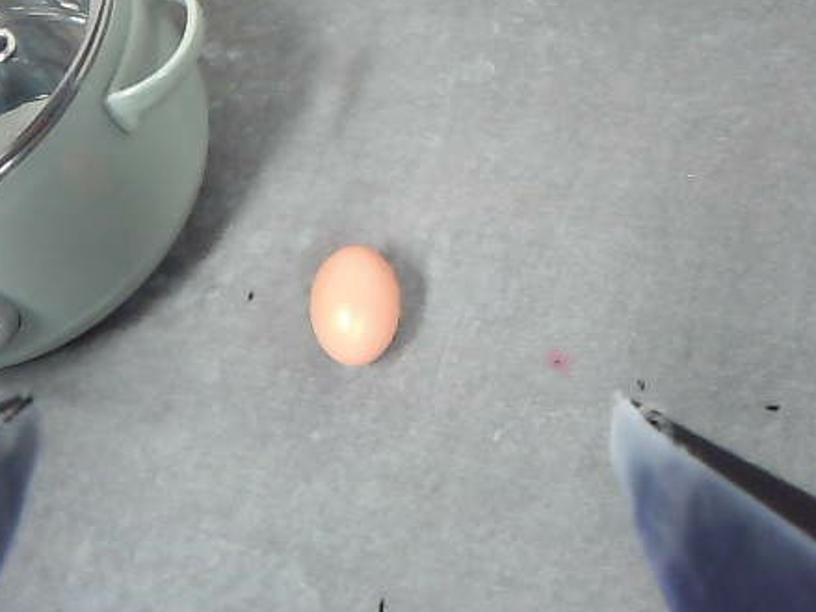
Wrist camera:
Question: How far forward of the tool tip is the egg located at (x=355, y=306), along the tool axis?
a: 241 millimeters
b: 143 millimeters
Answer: a

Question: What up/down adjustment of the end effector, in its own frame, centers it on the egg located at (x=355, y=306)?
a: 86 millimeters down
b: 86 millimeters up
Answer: a

